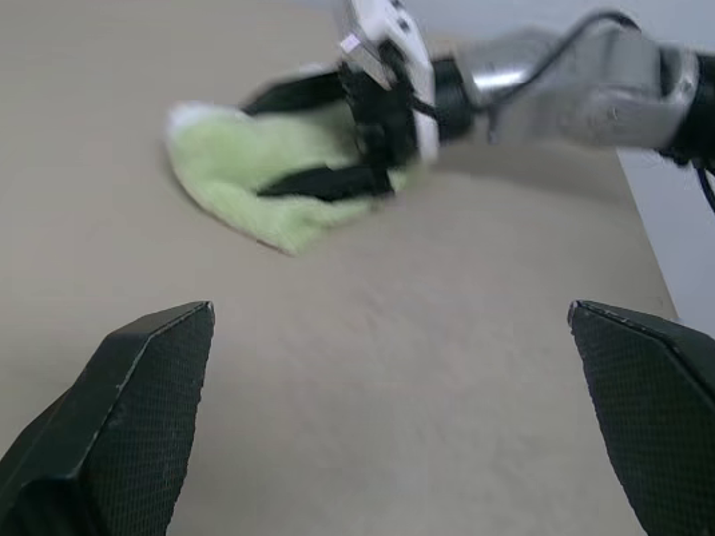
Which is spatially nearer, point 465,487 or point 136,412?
point 136,412

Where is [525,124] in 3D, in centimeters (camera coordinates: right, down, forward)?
(9.9, -8.4, 31.4)

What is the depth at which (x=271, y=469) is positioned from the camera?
180mm

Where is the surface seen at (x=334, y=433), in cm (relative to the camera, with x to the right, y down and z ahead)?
(-0.9, 6.3, 19.7)

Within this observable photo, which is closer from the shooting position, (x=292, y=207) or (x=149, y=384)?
(x=149, y=384)

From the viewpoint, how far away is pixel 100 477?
0.193 feet

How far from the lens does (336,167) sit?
304 millimetres

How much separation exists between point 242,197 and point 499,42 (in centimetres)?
17.5

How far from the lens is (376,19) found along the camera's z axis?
0.247 metres

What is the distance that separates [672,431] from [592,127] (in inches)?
10.75

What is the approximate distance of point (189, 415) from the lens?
89 mm

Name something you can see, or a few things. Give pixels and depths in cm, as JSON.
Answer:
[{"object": "bunched towel", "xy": [242, 177], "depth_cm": 30.0}]

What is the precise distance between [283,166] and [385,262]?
0.090m

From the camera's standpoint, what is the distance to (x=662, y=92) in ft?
0.961

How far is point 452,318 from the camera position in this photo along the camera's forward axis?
9.98 inches

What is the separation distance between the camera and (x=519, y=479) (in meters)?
0.199

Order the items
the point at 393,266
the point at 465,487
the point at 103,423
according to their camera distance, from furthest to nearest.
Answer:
the point at 393,266 → the point at 465,487 → the point at 103,423

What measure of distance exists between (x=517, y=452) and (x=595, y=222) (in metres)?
0.186
